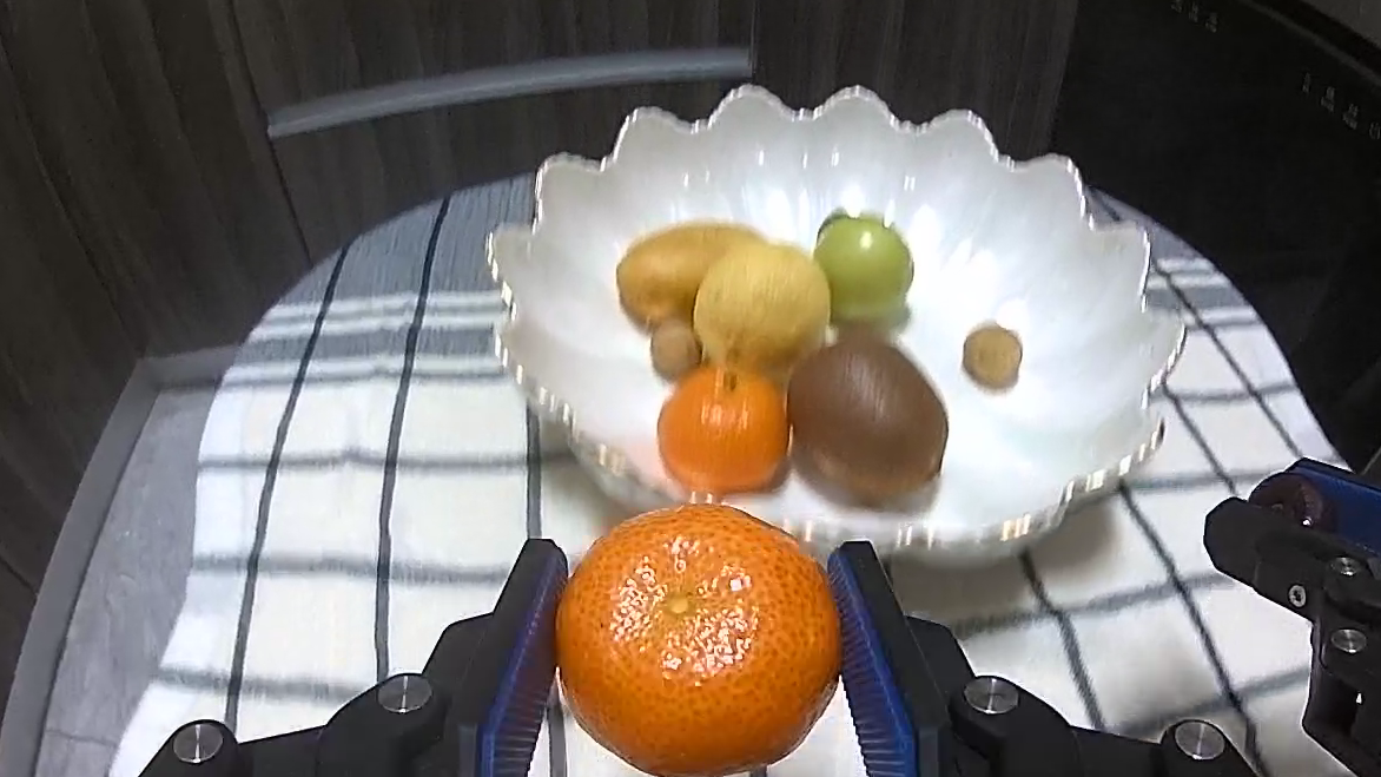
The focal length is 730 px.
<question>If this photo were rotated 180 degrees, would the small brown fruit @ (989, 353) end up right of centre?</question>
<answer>No.</answer>
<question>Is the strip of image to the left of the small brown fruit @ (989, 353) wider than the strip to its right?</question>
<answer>Yes.</answer>
